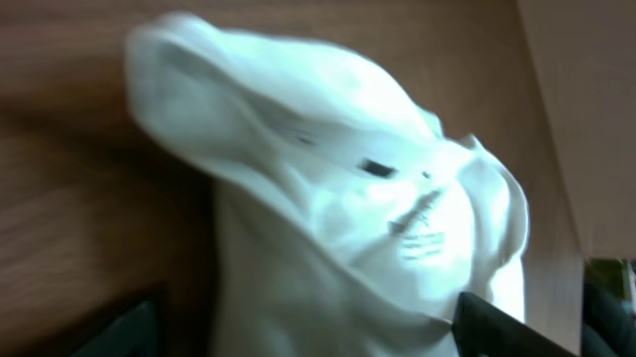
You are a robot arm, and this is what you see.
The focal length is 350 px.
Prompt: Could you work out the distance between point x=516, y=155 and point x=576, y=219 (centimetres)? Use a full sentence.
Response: Point x=516, y=155 and point x=576, y=219 sit about 32.2cm from each other.

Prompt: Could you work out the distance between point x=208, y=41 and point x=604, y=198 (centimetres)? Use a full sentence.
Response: Point x=208, y=41 and point x=604, y=198 sit about 73.3cm from each other.

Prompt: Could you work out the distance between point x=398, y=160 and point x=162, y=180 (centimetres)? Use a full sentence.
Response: Point x=398, y=160 and point x=162, y=180 sit about 7.6cm from each other.

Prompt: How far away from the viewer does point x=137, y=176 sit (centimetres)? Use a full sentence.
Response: Point x=137, y=176 sits 10.3cm from the camera.

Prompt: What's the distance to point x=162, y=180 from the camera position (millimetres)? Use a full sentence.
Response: Seen from the camera, point x=162, y=180 lies at a depth of 108mm.

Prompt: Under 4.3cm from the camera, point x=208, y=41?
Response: no

